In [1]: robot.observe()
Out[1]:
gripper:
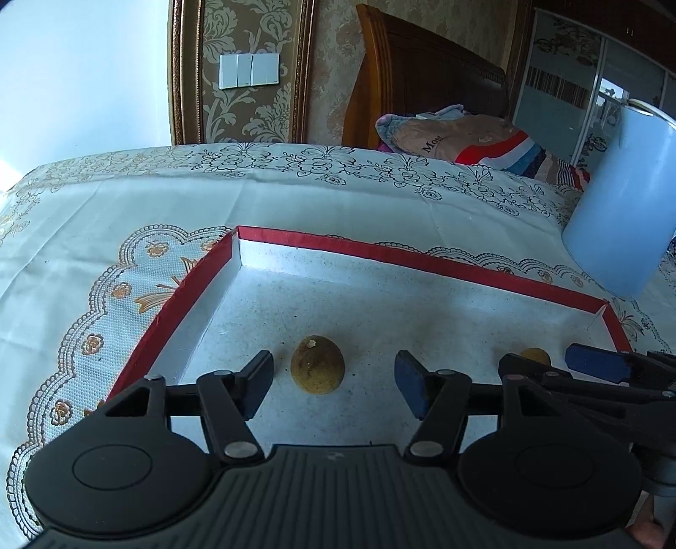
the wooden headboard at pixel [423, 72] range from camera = 104 cm
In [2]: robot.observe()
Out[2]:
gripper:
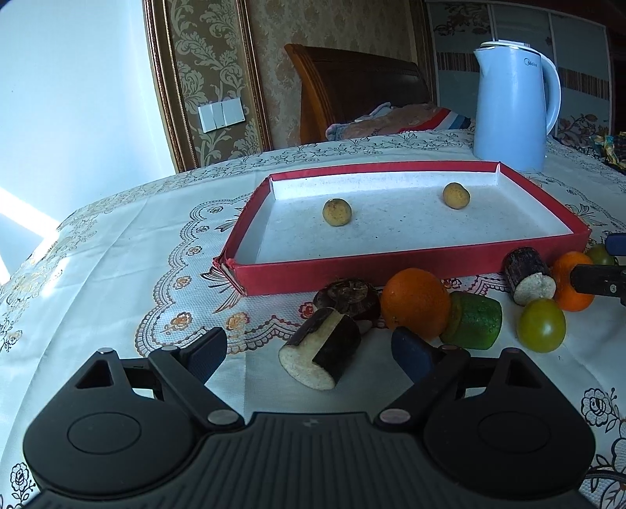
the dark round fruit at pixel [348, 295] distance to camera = 17 cm
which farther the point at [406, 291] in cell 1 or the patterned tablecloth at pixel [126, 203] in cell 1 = the patterned tablecloth at pixel [126, 203] in cell 1
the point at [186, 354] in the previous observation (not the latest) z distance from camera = 16 cm
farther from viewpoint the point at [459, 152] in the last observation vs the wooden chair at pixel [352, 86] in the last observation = the wooden chair at pixel [352, 86] in the last observation
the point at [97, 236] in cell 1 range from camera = 24 cm
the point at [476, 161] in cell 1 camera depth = 84 cm
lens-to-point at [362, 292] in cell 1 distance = 22 cm
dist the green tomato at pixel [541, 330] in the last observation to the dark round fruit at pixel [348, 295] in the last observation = 12 cm
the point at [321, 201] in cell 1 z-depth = 32 cm
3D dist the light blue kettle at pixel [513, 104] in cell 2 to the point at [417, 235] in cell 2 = 35 cm
